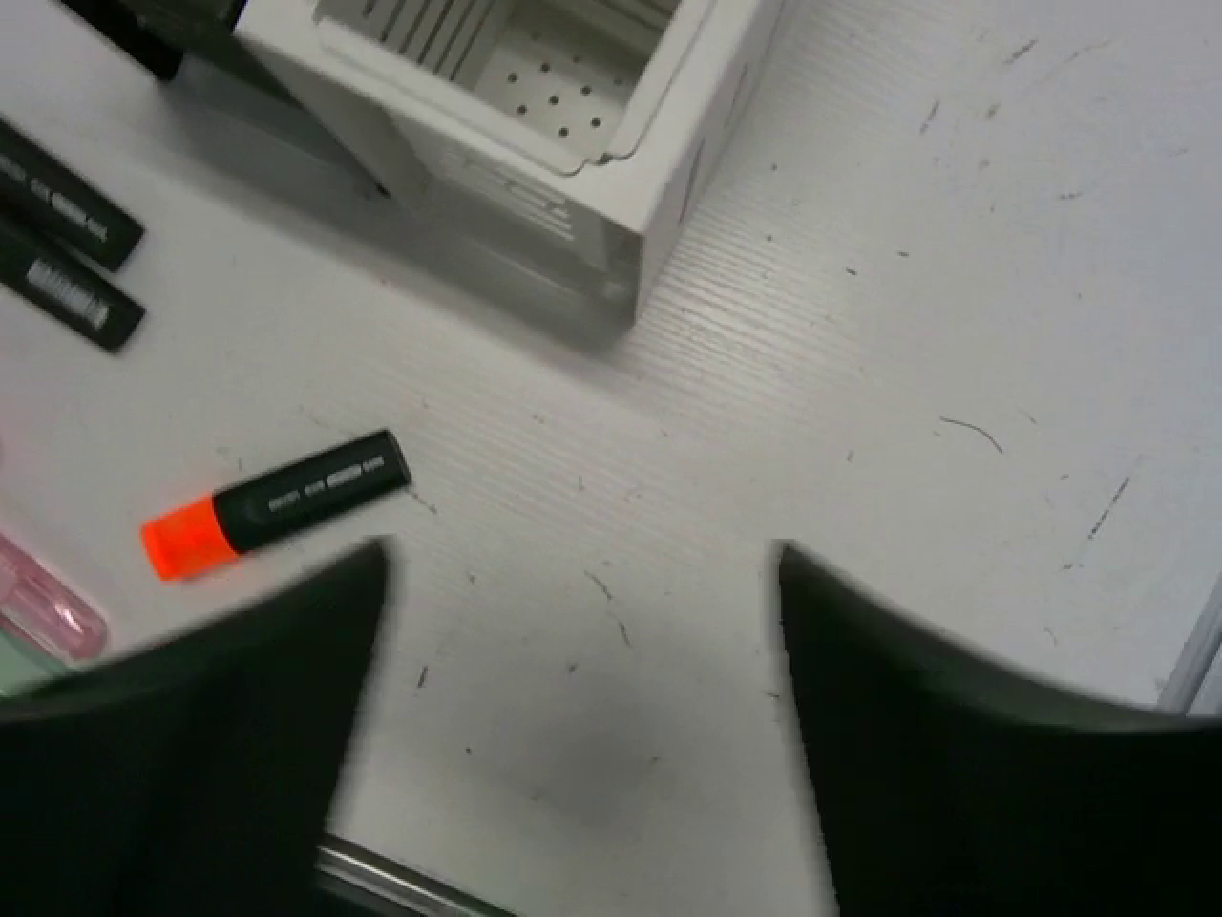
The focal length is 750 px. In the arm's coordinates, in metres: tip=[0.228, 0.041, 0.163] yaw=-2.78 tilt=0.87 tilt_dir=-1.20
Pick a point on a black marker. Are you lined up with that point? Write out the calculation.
Black marker: pixel (210, 533)
Where the gripper would land if lowered vertically: (599, 505)
Gap right in the picture ≈ -0.150 m
Gap up in the picture ≈ -0.013 m
Picture right, in the arm's axes = (cos(yaw), sin(yaw)) = (cos(-2.78), sin(-2.78)) = (-0.935, -0.354)
Picture up, in the arm's axes = (-sin(yaw), cos(yaw)) = (0.354, -0.935)
Move = gap right · picture right + gap up · picture up = -0.150 · (-0.935, -0.354) + (-0.013) · (0.354, -0.935) = (0.136, 0.065) m
New position = tip + move = (0.228, 0.041) + (0.136, 0.065) = (0.364, 0.106) m
Length of the move = √(0.136² + 0.065²) = 0.151 m
Lined up (within 0.02 m)? 0.151 ≥ 0.02, so no
